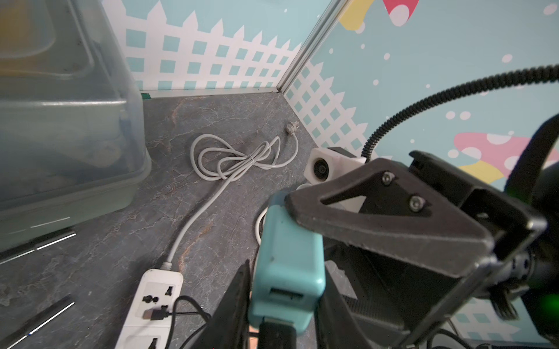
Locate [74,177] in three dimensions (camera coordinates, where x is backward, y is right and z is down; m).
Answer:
(-0.172, -0.183, 0.006)

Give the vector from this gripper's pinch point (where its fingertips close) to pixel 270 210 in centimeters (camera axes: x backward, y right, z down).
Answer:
(-0.3, -0.6, -3.1)

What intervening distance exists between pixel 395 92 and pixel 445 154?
8.01 inches

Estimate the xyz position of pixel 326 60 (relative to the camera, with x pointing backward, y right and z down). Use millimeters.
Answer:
(-650, 147, -340)

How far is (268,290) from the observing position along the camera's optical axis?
7.4cm

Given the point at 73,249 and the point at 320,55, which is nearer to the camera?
the point at 73,249

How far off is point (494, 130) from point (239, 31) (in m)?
0.632

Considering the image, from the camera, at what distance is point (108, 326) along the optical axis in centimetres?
22.7

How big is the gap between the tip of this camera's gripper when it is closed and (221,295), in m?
0.268

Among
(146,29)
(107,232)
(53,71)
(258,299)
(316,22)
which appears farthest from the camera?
(316,22)

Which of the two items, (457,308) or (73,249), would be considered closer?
(457,308)

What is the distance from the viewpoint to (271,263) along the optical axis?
0.245 ft

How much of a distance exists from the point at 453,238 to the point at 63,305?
359mm

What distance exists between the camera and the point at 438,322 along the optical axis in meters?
0.105

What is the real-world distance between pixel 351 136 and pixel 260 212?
41.9 centimetres

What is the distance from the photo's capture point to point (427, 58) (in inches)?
19.19

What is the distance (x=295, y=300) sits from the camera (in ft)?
0.248

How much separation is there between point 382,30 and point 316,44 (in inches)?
7.80

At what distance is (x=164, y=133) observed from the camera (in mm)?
385

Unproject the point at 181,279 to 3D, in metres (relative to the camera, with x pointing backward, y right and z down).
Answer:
(-0.262, -0.135, 0.138)

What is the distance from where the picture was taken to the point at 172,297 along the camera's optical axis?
0.248 metres

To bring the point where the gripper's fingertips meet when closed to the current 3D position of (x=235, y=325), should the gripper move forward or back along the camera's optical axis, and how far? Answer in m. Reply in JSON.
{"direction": "back", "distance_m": 0.030}

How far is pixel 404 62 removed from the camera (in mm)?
519

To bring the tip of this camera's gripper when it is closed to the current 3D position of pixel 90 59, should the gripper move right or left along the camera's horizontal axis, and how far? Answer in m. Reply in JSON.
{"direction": "left", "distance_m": 0.140}

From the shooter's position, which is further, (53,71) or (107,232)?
(107,232)

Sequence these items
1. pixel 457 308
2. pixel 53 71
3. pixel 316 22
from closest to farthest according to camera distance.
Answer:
pixel 457 308 → pixel 53 71 → pixel 316 22

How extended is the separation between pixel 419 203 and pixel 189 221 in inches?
12.50
